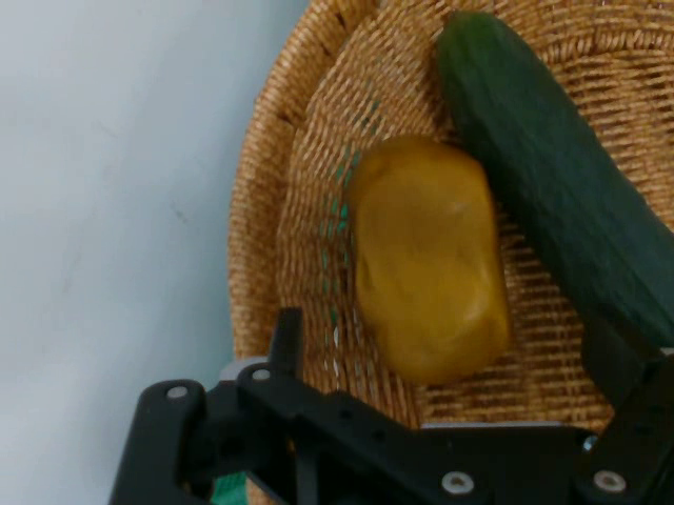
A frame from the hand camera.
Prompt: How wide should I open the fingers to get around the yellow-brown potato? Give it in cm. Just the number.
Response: 5

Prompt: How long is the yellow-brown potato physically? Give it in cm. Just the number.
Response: 9

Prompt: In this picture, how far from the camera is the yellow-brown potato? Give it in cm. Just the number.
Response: 21

